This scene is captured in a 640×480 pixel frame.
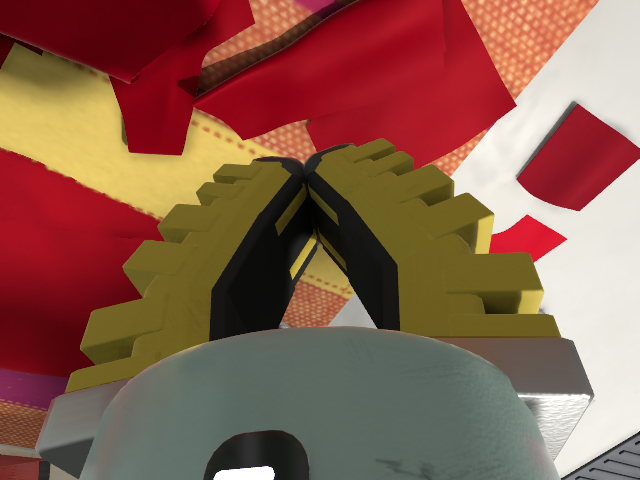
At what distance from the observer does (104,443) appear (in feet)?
0.156

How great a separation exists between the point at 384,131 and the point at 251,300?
16.3 cm

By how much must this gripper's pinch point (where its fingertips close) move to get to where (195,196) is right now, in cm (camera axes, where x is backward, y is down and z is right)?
(-12.4, -1.9, -7.3)

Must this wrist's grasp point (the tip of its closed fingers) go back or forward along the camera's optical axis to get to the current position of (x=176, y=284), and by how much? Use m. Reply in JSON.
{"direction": "back", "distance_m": 0.037}

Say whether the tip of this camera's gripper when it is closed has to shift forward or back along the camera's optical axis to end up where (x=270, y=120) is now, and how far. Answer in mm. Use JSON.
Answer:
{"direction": "forward", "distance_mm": 99}

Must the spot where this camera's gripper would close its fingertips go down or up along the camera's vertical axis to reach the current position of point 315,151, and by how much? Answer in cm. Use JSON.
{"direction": "up", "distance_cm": 4.4}

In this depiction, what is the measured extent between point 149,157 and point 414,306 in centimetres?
20.1

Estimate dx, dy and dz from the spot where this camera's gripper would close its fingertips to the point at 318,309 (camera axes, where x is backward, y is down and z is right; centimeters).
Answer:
(-18.8, 6.1, 0.1)

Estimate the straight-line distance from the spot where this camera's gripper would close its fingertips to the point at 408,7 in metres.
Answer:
0.125

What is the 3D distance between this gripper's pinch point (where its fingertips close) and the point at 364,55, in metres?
0.116

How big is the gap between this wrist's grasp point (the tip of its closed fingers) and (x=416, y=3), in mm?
127

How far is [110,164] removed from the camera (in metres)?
0.226

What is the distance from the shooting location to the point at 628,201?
0.903ft

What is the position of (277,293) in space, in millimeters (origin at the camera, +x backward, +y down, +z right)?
(-105, 14, -11)

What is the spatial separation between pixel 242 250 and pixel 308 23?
15.0 centimetres

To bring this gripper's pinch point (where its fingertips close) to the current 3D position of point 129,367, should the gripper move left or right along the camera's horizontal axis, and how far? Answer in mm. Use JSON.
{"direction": "left", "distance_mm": 30}

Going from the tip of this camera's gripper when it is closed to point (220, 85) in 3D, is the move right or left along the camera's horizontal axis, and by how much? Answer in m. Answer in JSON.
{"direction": "left", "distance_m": 0.045}

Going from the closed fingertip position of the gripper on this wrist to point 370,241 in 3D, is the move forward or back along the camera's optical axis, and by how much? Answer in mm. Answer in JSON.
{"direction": "back", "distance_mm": 34}

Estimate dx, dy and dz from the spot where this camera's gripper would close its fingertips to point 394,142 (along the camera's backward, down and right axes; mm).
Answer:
(-114, -49, 45)

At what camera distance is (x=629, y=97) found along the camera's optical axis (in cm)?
23.2
